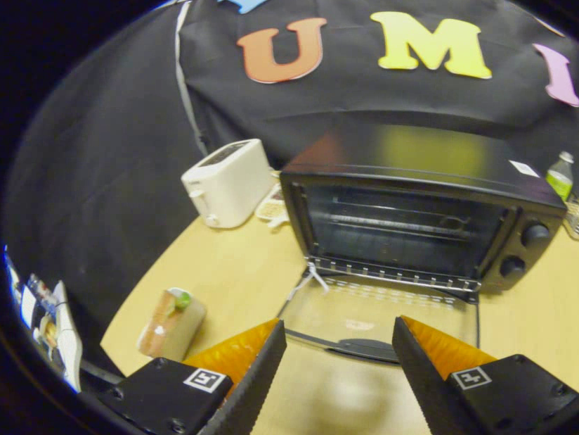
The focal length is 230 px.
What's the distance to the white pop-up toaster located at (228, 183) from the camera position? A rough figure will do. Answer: It's 0.48 meters away.
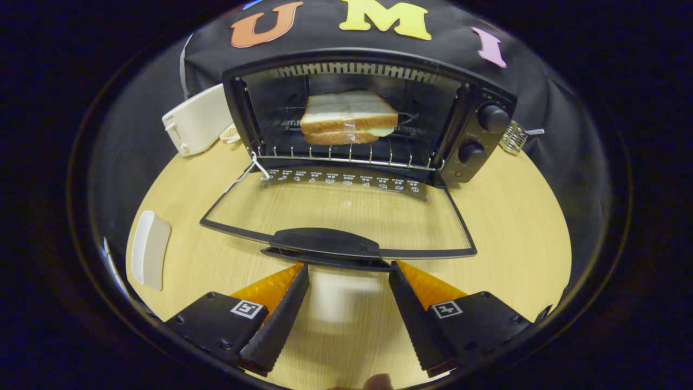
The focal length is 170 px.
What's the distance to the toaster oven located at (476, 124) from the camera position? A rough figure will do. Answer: It's 0.14 meters away.
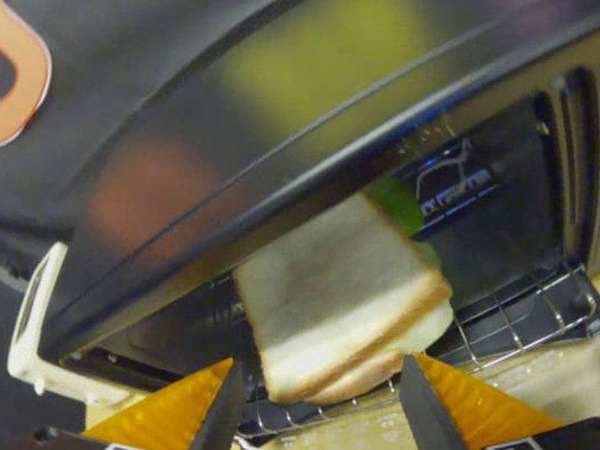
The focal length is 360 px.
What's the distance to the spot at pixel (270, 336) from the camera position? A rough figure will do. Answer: It's 0.16 meters away.
